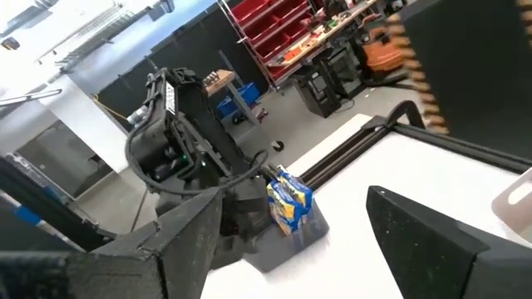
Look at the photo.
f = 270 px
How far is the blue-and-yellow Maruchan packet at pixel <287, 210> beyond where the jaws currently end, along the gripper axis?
That'd be 34.0 centimetres.
